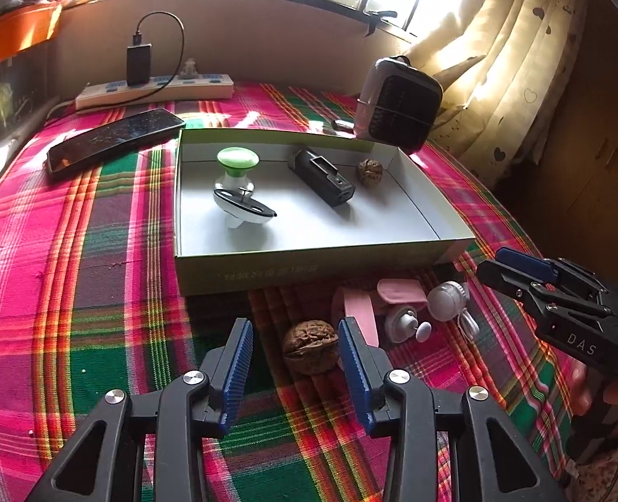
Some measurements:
**how far away is point column 128, row 287 from point column 314, row 221
I need it in centimeters. Roughly is fine.**
approx. 15 cm

**Report the depth difference of point column 509, row 142 with respect to point column 316, row 387. I need it in centimeters. Roughly is fine.**
approx. 57 cm

**Is it point column 422, row 204 or point column 189, row 281 that's farther from the camera?**
point column 422, row 204

**depth of point column 314, row 221
I need it in centimeters. Roughly is fine.**
approx. 22 cm

**How much distance separates the camera from point column 128, row 287? I need it in centimeters. Roughly is fine.**
approx. 14 cm

**Please tell me the depth of point column 215, row 235 as seen from the camera. I need it in centimeters. Roughly is fine.**
approx. 18 cm

